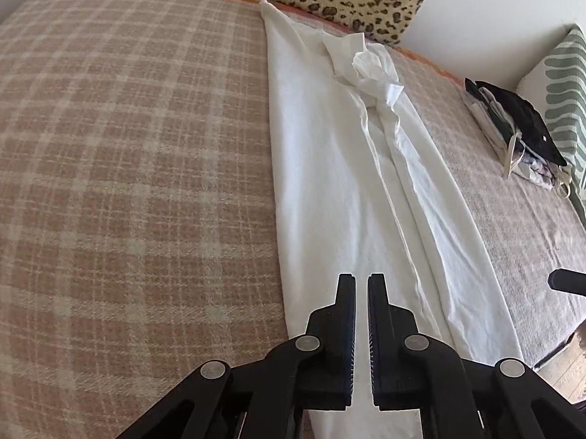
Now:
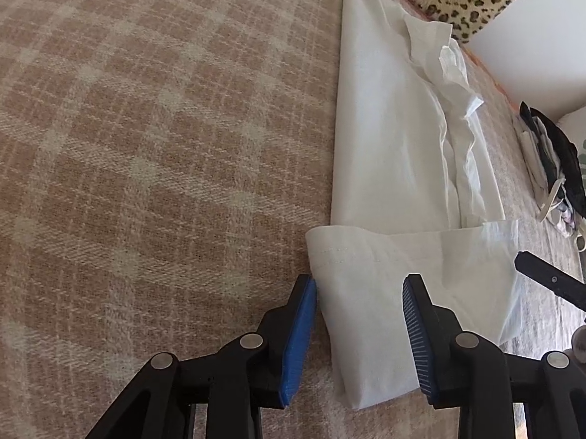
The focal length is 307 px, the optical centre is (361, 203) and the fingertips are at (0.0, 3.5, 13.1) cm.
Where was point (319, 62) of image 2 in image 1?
[252, 97]
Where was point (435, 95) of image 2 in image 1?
[357, 94]
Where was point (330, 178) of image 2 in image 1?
[271, 174]
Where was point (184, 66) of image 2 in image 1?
[155, 123]
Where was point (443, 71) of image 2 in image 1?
[359, 73]
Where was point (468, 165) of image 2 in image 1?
[399, 142]
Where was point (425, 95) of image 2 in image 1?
[346, 96]
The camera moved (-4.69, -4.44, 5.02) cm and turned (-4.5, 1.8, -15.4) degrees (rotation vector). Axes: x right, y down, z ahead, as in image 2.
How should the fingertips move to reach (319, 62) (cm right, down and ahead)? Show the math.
Match in image 1: (252, 97)
Lens distortion: too large to triangulate
Estimated depth ~ 19.9 cm
Right of the camera ~ -3.0 cm
Down from the camera ~ -9.9 cm
Offset = (right, down, depth) - fingertips = (-3.0, -9.9, 19.9) - (0.0, 3.5, 13.1) = (-3.0, -13.4, 6.8) cm
If I closed now, would that point be between the fingertips? no
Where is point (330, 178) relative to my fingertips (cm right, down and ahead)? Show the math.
Match in image 1: (271, 174)
Lens distortion: small
Without the rotation = (271, 174) rotated by (4.5, -1.8, 15.4) degrees = (274, 125)
Shift in x = 274 - 330 = -56 px
Pixels from centre = 274 - 361 = -87 px
Depth = (focal length * move right - pixels from centre * move ahead) / shift = (307 * (-4.69) - (-87) * 5.02) / (-56) = (-1439.83 - (-436.74)) / (-56) = -1003.09 / (-56) = 17.9 cm
Right of the camera = (x - centre x) * depth / focal length = (330 - 361) * 17.9 / 307 = -1.8 cm
Down from the camera = (y - centre y) * depth / focal length = (178 - 203) * 17.9 / 307 = -1.5 cm
Offset = (right, down, depth) - fingertips = (-1.8, -1.5, 17.9) - (0.0, 3.5, 13.1) = (-1.8, -5.0, 4.8) cm
If I closed now, would that point be between the fingertips? no
